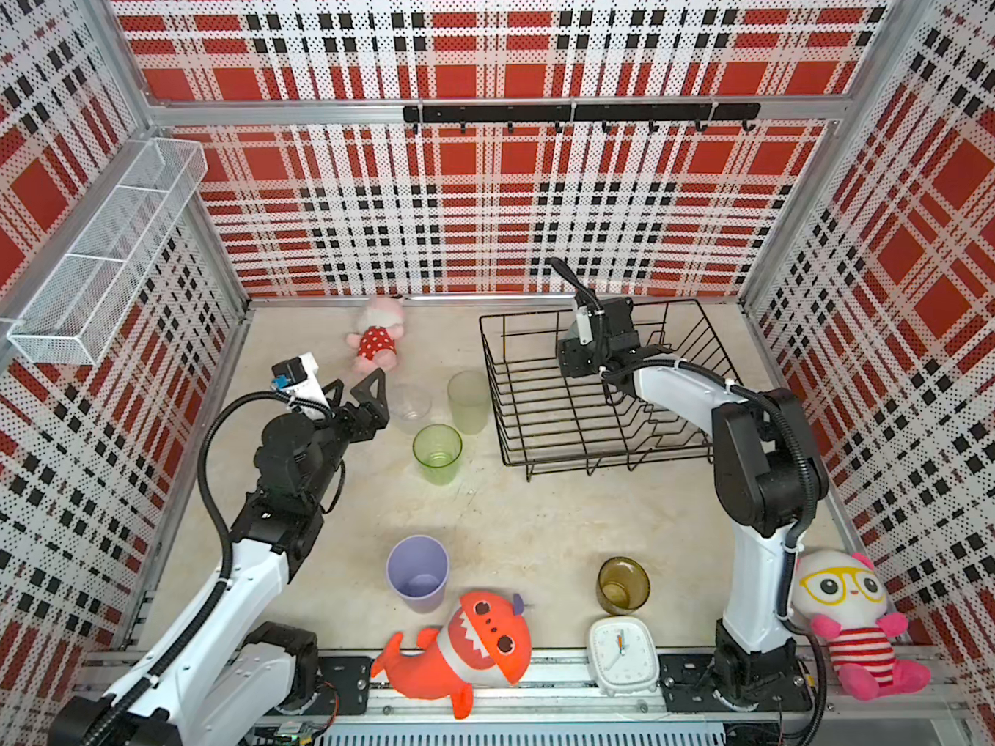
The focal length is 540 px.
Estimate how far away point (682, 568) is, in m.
0.857
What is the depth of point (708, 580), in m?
0.849
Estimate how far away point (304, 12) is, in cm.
81.1
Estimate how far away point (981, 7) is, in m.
0.703
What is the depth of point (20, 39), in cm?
68.0
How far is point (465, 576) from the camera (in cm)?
85.1
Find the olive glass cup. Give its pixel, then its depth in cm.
(622, 586), 83.4 cm
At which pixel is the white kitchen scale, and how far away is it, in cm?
(625, 649), 75.3 cm
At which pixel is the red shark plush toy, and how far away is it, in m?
(489, 634), 0.709 m
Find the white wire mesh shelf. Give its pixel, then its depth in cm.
(95, 283), 73.8 cm
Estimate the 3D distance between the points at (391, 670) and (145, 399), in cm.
61.1
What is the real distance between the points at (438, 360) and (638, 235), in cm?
51.4
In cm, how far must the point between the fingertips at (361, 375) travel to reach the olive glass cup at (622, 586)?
51.8
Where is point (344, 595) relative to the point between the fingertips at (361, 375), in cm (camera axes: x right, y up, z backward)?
-3.5, -34.3, -4.9
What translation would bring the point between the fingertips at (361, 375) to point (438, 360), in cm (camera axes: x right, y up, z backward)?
9.2, 1.5, -34.7
